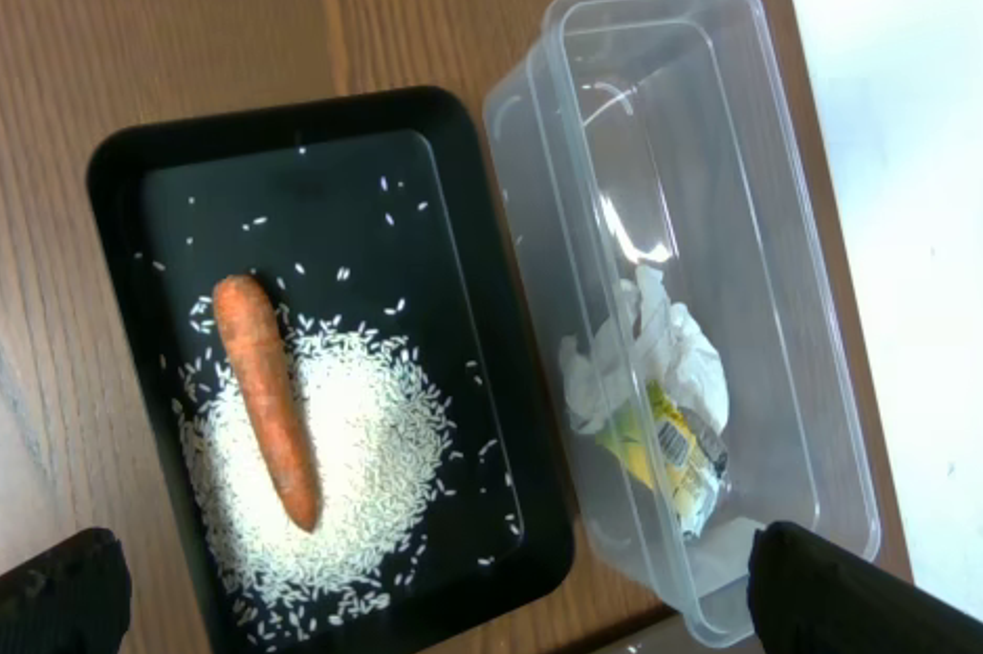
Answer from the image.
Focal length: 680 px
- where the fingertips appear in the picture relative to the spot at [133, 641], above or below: Above.
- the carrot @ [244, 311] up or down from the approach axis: Down.
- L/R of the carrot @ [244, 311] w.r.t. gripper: Left.
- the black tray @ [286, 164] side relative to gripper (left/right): Left.
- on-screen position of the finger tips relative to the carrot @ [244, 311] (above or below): Below.
